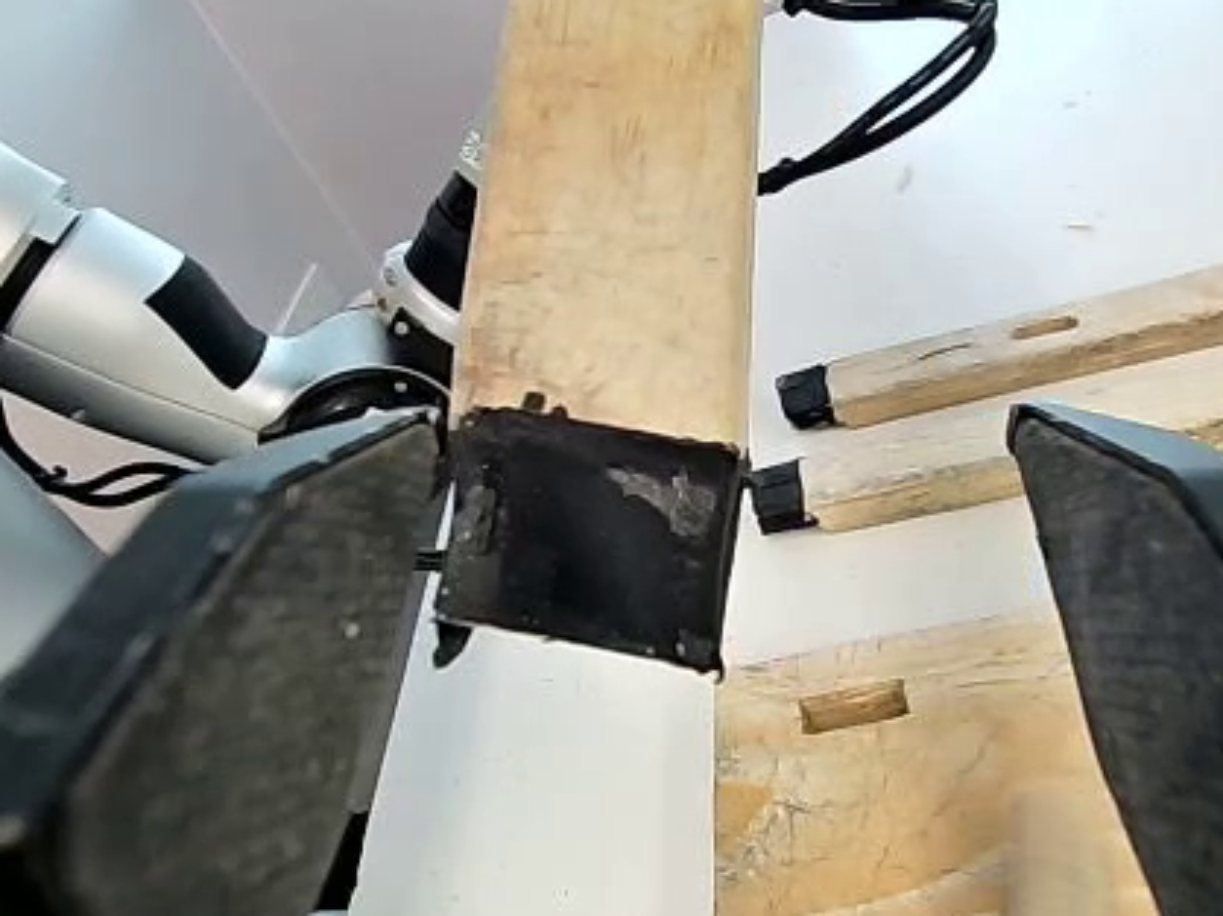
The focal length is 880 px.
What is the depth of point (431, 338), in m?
0.350
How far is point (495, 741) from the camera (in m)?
0.382
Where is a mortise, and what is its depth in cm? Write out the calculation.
Position in the image: (858, 706)
Endpoints: (803, 717), (906, 696)
Size in the image = √((906 − 803)² + (717 − 696)²) = 105 px
True size ≈ 3.7 cm
Distance from the camera = focal length × true size / size in the image = 880 × 3.7 / 105 = 31.0 cm
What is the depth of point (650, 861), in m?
0.318
